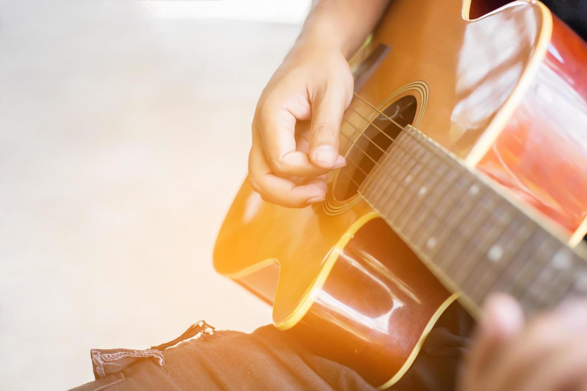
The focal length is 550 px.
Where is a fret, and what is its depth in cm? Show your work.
Position in the image: (449, 221)
Endpoints: (433, 258), (472, 184)
Apparent size = sqrt((472 - 433)^2 + (258 - 184)^2) = 84 px
Actual size: about 4.5 cm
Depth = focal length * actual size / apparent size = 550 * 4.5 / 84 = 29.5 cm
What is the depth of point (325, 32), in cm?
50.3
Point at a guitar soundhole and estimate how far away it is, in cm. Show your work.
Position in the image: (369, 143)
Endpoints: (333, 194), (408, 95)
Apparent size = sqrt((408 - 333)^2 + (194 - 95)^2) = 124 px
Actual size: about 10.3 cm
Depth = focal length * actual size / apparent size = 550 * 10.3 / 124 = 45.7 cm
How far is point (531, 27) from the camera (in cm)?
35.2
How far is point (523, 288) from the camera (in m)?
0.265
